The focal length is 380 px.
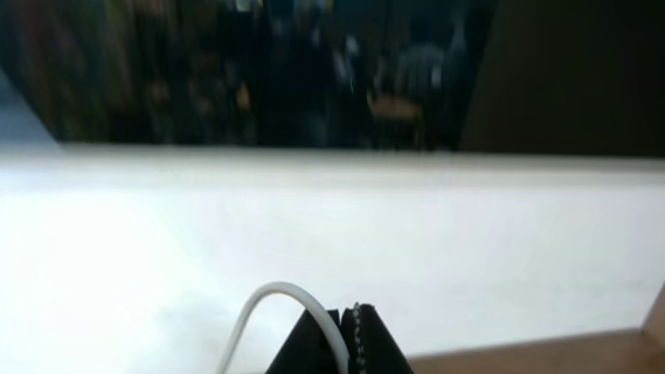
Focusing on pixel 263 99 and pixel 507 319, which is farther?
pixel 263 99

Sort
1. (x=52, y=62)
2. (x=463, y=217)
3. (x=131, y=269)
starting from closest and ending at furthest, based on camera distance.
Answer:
(x=131, y=269) → (x=463, y=217) → (x=52, y=62)

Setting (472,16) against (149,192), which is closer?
(149,192)

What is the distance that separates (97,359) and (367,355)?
623 millimetres

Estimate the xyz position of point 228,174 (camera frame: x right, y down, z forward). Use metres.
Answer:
(-0.126, -0.015, 0.463)

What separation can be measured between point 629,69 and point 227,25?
856mm

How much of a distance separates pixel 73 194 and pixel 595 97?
99.1 cm

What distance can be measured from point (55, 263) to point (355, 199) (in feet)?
1.258

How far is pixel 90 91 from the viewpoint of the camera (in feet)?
2.330

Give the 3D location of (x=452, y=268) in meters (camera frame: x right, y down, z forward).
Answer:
(0.195, 0.132, 0.608)

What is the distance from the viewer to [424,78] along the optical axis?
81.4 centimetres

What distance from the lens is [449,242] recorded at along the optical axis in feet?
1.910

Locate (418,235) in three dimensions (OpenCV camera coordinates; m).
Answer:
(0.129, 0.072, 0.562)

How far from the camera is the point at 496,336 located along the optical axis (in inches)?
28.08

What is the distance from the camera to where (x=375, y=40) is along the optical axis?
2.527ft

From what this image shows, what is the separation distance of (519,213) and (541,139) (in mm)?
370

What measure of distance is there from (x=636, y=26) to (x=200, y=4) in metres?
0.884

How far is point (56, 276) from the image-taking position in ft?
1.562

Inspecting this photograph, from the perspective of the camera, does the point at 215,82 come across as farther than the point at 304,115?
No

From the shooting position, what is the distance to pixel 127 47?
69.3cm

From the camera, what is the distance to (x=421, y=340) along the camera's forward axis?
67.1 centimetres

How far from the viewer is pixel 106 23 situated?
67.2 centimetres

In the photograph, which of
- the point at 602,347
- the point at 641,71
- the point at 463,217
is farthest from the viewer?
the point at 641,71
